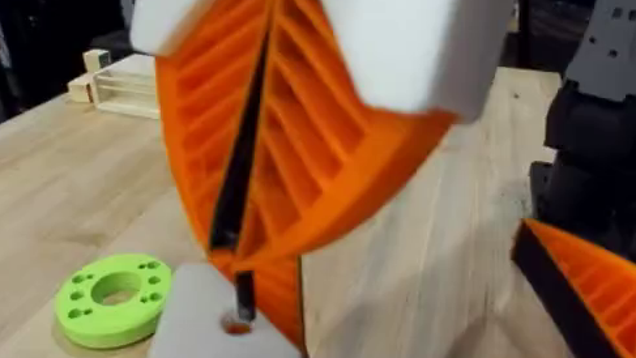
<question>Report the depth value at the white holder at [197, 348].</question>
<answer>Somewhere near 12.9 cm.</answer>
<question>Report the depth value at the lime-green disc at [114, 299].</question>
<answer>About 37.4 cm from the camera.</answer>
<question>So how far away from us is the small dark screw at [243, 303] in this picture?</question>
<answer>Close to 13.0 cm.</answer>
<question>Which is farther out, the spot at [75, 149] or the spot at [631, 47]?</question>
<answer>Looks like the spot at [75, 149].</answer>
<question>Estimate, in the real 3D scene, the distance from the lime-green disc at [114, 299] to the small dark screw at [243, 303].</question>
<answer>Roughly 29.0 cm in a straight line.</answer>
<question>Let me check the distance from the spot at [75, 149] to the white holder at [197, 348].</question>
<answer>Just about 55.0 cm.</answer>
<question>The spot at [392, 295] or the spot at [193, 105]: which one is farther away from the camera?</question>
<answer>That's the spot at [392, 295].</answer>
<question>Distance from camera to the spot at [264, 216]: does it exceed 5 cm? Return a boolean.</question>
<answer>True</answer>
